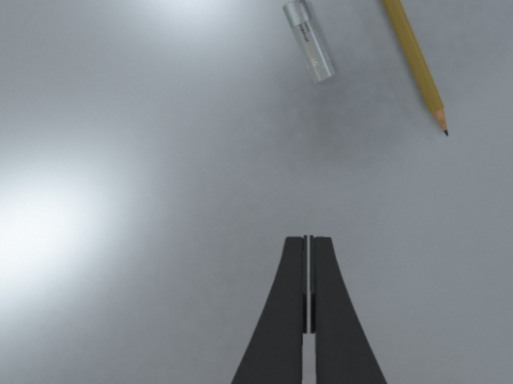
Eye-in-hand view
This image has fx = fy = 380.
> The gripper must shift which way to line up with the pen at <405, 35>, left or right?
(A) left
(B) right
(B) right
> How far should I advance the hand so its fingertips are level with the battery at <308, 39>?
(A) 11.7 centimetres
(B) 6.4 centimetres
(A) 11.7 centimetres
> What direction, left or right, puts the gripper in line with the surface at <163, 198>?
(A) left
(B) right
(A) left
